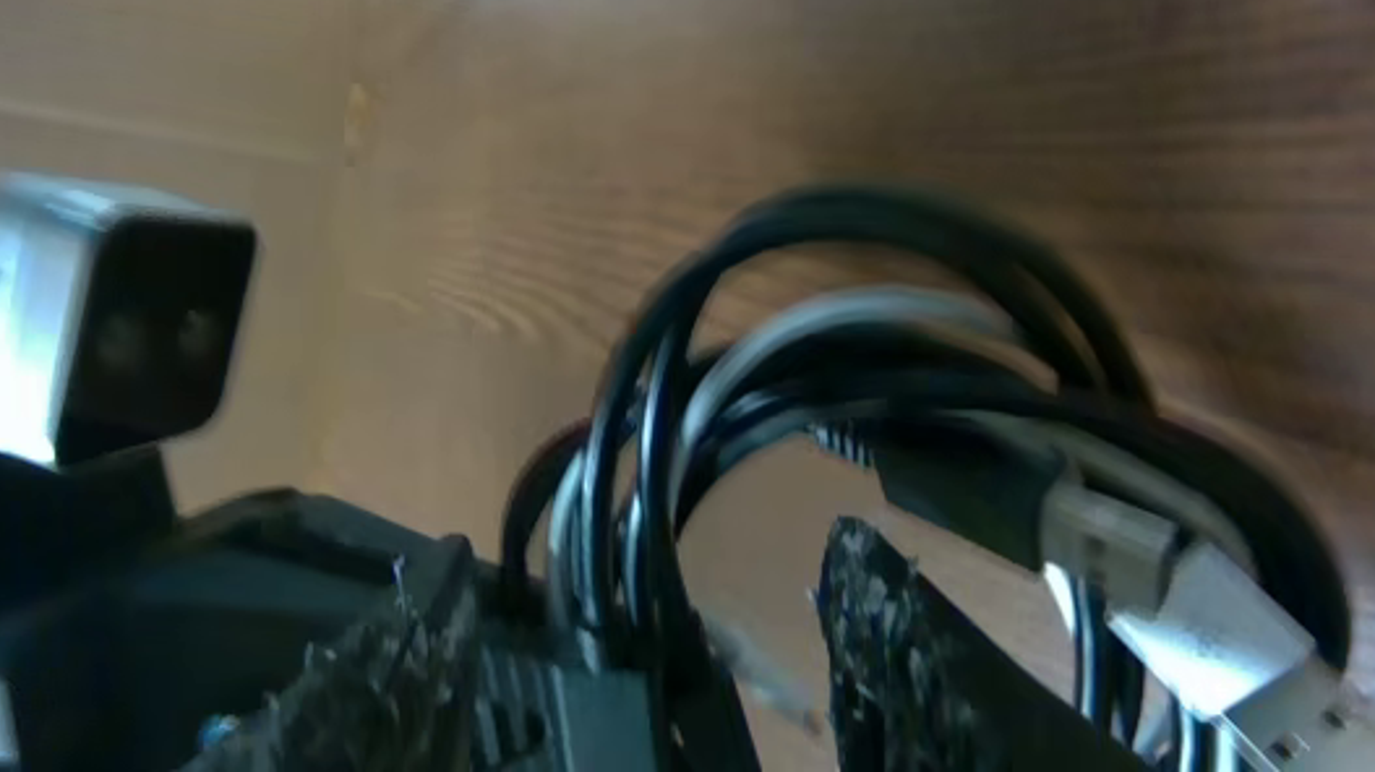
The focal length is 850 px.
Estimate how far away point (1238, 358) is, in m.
0.185
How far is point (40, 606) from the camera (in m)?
0.122
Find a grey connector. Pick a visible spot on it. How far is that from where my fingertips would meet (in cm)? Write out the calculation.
Where the fingertips would meet: at (627, 609), depth ~ 9.5 cm
Grey connector: at (1219, 642), depth ~ 12.4 cm
Ahead = object depth - fingertip depth = 12.4 - 9.5 = 2.9 cm
Right of the fingertips ~ 8.7 cm
Down from the fingertips ~ 1.6 cm
Distance = sqrt(ahead**2 + right**2 + down**2) = sqrt(2.9**2 + 8.7**2 + 1.6**2) = 9.3 cm
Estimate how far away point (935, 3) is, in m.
0.266
